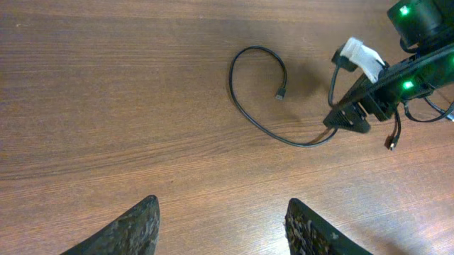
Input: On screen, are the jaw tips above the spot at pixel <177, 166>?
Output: No.
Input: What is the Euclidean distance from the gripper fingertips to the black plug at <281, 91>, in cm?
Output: 40.0 centimeters in a straight line.
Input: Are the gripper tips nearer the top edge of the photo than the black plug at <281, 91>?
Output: No.
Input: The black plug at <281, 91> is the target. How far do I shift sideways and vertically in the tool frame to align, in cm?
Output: It's 10.8 centimeters right and 6.7 centimeters down in the gripper's frame.
